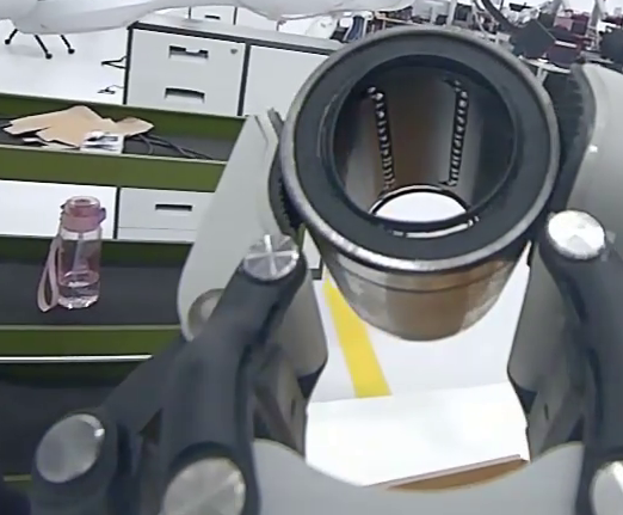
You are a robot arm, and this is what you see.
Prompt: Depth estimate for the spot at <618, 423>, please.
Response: 0.066 metres, roughly.

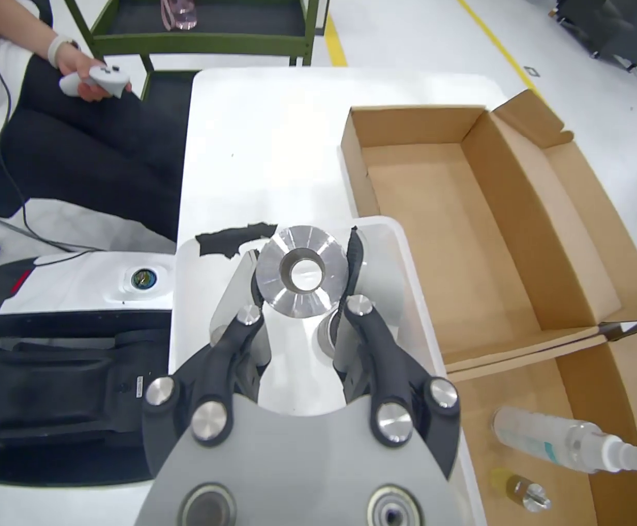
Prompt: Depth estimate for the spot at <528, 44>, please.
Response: 1.731 metres, roughly.

